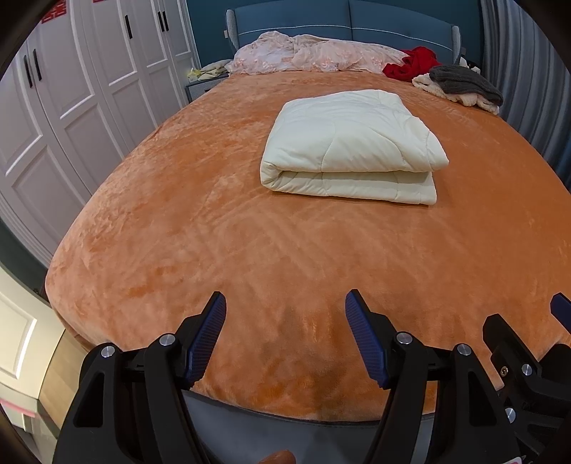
Q: How much distance separates the camera from pixel x=114, y=159, in millimeters?
A: Approximately 955 mm.
Q: I need to know: is pixel x=285, y=217 nearer the camera than pixel x=154, y=104 is?
A: Yep.
Q: Which one is deeper in the image, pixel x=101, y=257 or pixel x=292, y=54?
A: Pixel x=292, y=54.
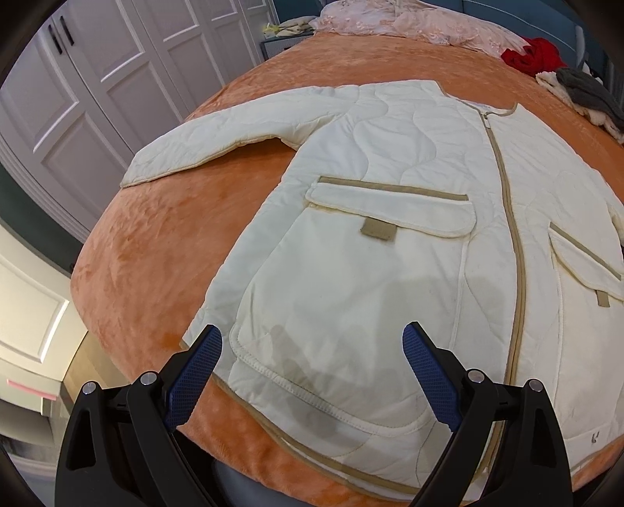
Q: How much distance separates the camera from pixel x=413, y=110, in millimeters?
A: Approximately 289 mm.
Q: I need to know: is pixel x=309, y=368 nearer the camera than pixel x=142, y=336 is?
A: Yep.
Q: Which one is deeper in the image, pixel x=442, y=258 or pixel x=334, y=167?
A: Pixel x=334, y=167.
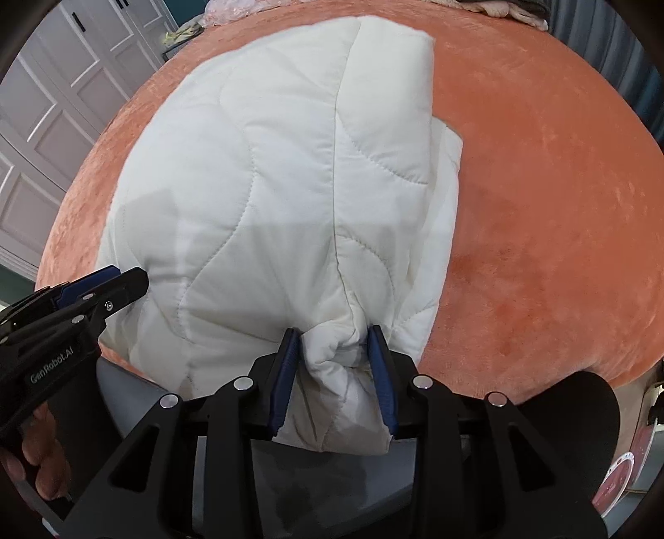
Q: How much distance separates the camera from pixel x=262, y=213, in millimeters?
A: Approximately 106 mm.
Q: I need to know: is pixel x=443, y=68 nearer the camera than pixel x=409, y=239 is?
A: Nope.
Q: Which one is deeper in the image, pixel x=301, y=440 or pixel x=524, y=212?
A: Pixel x=524, y=212.
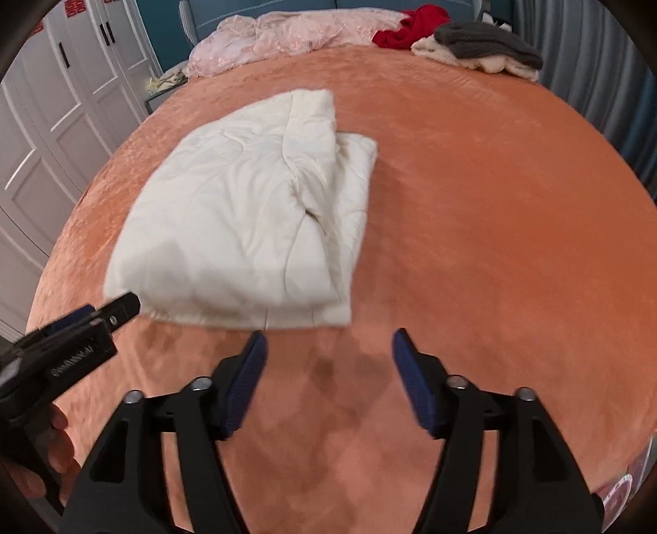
Q: How much distance separates the camera from pixel x=325, y=116, in millimeters?
A: Approximately 214 mm.
Q: Which one is deeper in the image, pixel x=272, y=315 or pixel x=361, y=70?
A: Pixel x=361, y=70.
